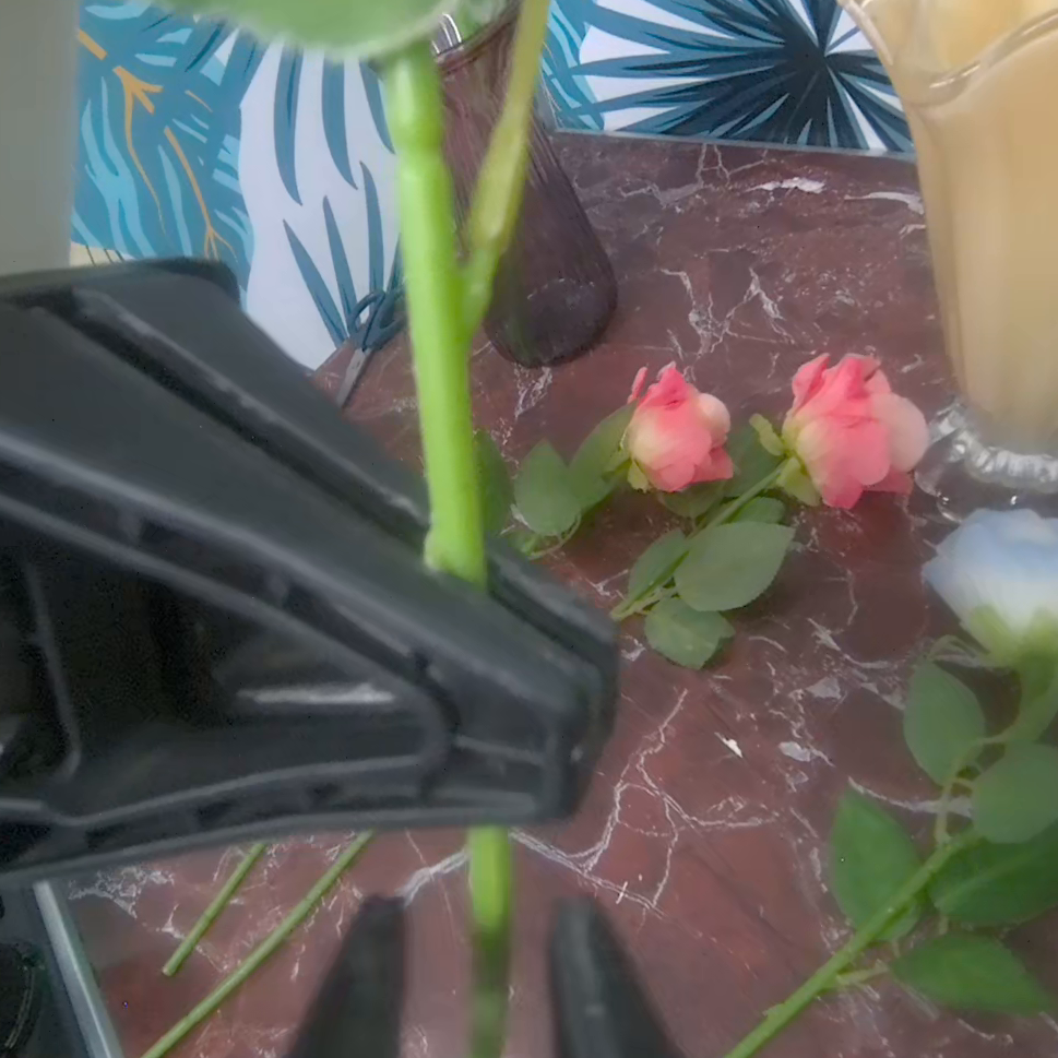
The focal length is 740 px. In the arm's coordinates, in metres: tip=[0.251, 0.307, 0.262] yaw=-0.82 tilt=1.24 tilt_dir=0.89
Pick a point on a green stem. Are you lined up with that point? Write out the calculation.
Green stem: at (305, 905)
Spot straight below the gripper: (476, 930)
Gap right in the image ≈ -0.189 m
Gap up in the image ≈ 0.089 m
Image right, in the arm's axes = (cos(yaw), sin(yaw)) = (cos(-0.82), sin(-0.82)) = (0.682, -0.731)
Image up, in the arm's axes = (-sin(yaw), cos(yaw)) = (0.731, 0.682)
Move = gap right × image right + gap up × image up = -0.189 × (0.682, -0.731) + 0.089 × (0.731, 0.682) = (-0.064, 0.199) m
New position = tip + move = (0.251, 0.307) + (-0.064, 0.199) = (0.187, 0.506) m
Length of the move = √((-0.064)² + 0.199²) = 0.209 m
Lined up (within 0.02 m)? 0.209 ≥ 0.02, so no
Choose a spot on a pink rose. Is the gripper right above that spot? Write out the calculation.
Pink rose: at (851, 431)
Spot straight below the gripper: (476, 930)
Gap right in the image ≈ 0.122 m
Gap up in the image ≈ 0.248 m
Image right, in the arm's axes = (cos(yaw), sin(yaw)) = (cos(-0.82), sin(-0.82)) = (0.682, -0.731)
Image up, in the arm's axes = (-sin(yaw), cos(yaw)) = (0.731, 0.682)
Move = gap right × image right + gap up × image up = 0.122 × (0.682, -0.731) + 0.248 × (0.731, 0.682) = (0.264, 0.080) m
New position = tip + move = (0.251, 0.307) + (0.264, 0.080) = (0.515, 0.387) m
Length of the move = √(0.264² + 0.080²) = 0.276 m
Lined up (within 0.02 m)? 0.276 ≥ 0.02, so no
